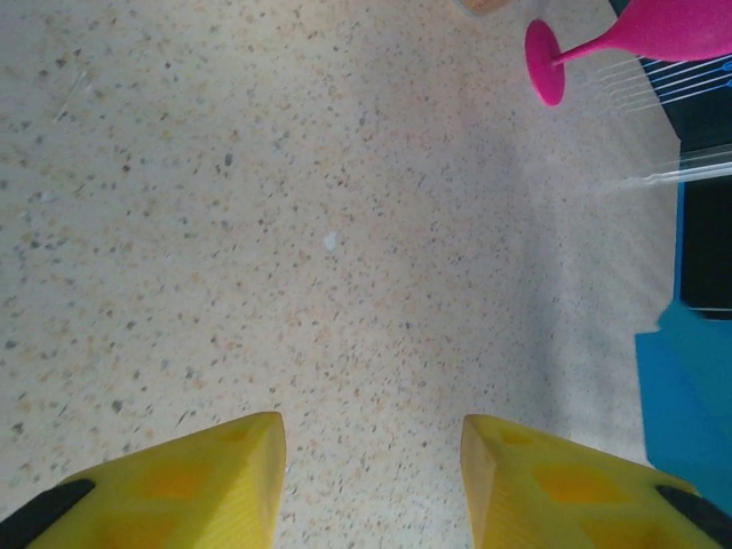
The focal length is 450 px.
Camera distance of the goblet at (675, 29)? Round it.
Around 32 centimeters
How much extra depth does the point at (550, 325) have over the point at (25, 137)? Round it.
Around 25 centimeters
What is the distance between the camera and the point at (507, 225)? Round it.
Around 34 centimeters
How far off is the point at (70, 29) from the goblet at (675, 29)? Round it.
Around 38 centimeters
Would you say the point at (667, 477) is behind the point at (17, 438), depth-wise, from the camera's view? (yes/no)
No
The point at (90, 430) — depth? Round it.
Around 15 centimeters
